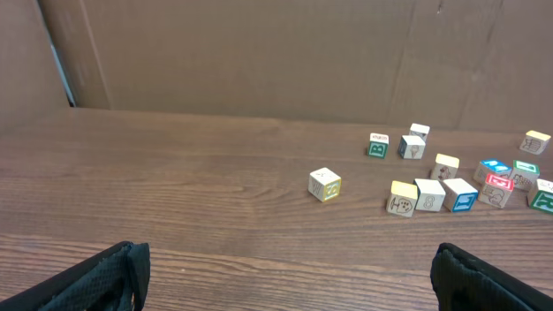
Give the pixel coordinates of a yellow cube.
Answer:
(403,199)

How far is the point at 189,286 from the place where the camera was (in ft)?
0.88

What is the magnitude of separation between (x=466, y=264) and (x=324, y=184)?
292 mm

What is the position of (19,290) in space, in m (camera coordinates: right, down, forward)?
(-0.235, 0.123, 0.263)

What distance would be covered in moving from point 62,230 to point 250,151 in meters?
0.28

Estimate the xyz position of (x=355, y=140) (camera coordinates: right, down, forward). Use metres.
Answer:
(0.150, -0.029, 0.544)

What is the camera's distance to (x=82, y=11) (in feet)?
1.98

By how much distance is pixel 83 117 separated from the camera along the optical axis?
0.62m

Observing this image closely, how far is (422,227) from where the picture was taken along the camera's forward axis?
0.34 m

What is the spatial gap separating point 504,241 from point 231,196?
1.091 feet

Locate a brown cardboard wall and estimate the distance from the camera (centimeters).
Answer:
[261,59], 58.7 centimeters

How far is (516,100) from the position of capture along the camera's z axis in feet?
1.83

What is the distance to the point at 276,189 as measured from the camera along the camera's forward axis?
1.326 feet

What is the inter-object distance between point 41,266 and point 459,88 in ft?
2.30

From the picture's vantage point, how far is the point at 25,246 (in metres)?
0.31

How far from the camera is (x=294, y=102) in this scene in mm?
622

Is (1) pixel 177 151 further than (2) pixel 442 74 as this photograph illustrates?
No

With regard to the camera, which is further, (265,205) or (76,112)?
(76,112)

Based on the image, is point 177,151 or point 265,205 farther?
point 177,151
